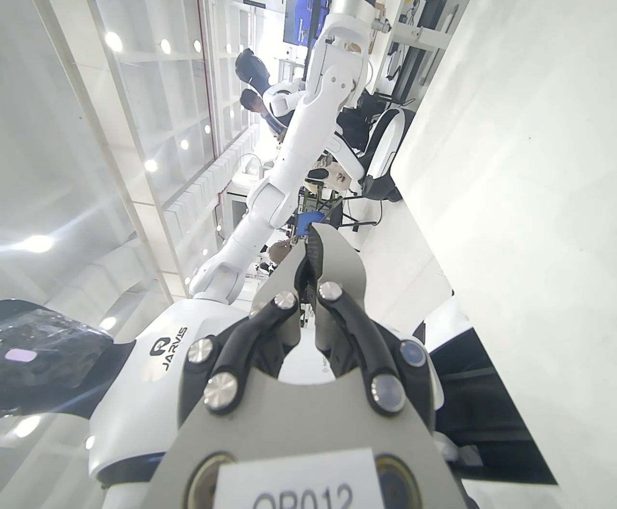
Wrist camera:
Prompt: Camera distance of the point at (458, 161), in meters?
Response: 0.35 m

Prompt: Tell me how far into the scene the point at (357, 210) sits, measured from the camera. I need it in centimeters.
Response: 318 cm

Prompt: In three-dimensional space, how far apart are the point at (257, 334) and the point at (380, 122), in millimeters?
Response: 1807 mm

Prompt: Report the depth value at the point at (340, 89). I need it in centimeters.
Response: 39 cm

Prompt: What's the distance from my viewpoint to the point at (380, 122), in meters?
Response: 1.58 m

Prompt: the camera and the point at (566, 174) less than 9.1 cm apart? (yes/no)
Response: No

